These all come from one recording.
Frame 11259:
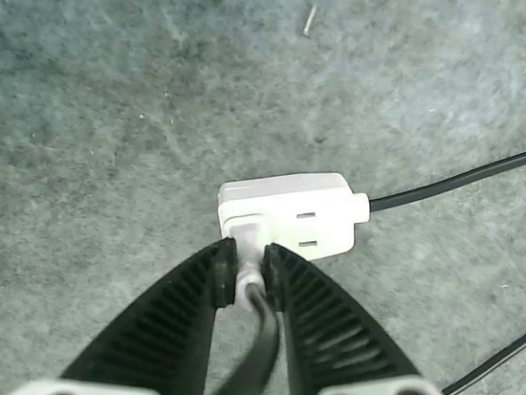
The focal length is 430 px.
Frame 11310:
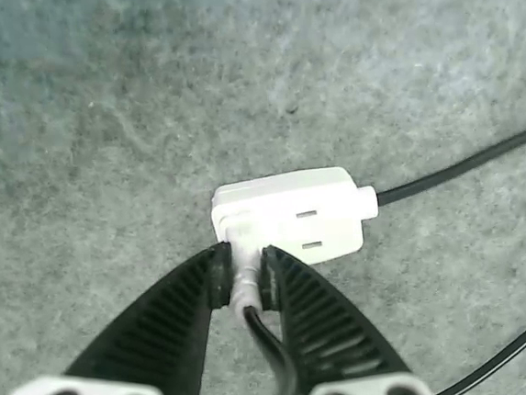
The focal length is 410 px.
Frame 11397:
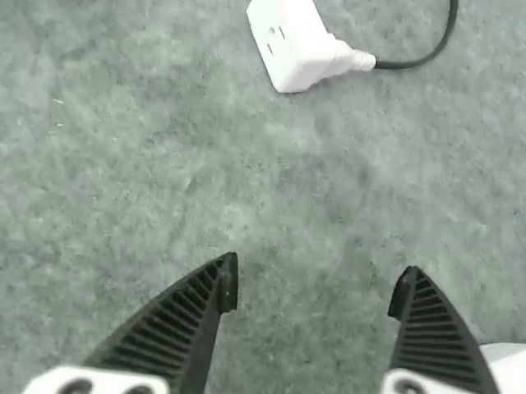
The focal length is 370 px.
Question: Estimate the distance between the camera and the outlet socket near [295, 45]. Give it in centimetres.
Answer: Around 16.0 centimetres

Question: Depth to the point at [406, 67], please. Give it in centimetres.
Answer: Around 22.2 centimetres

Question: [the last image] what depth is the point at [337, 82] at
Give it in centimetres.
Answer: Around 20.2 centimetres

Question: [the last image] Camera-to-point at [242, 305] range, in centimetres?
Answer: Around 15.2 centimetres

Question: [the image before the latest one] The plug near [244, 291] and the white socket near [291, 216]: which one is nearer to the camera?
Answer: The plug

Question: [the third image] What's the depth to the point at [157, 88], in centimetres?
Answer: Around 16.4 centimetres

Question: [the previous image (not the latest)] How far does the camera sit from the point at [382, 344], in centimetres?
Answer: Around 8.8 centimetres

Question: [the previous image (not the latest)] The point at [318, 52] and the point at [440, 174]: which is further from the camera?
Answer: The point at [440, 174]

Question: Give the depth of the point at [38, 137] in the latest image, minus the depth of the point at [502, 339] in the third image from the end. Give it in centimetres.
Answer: -7.5 centimetres

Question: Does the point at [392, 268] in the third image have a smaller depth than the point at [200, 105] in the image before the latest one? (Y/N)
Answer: N

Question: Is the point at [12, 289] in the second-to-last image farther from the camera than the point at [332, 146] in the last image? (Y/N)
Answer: N

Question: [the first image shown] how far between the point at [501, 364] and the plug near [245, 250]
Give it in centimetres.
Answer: Around 16.7 centimetres

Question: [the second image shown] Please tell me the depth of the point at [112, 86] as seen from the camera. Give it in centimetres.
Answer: Around 13.2 centimetres

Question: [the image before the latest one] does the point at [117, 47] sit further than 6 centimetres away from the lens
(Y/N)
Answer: Y

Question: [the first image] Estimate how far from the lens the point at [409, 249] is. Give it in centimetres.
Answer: Around 18.8 centimetres

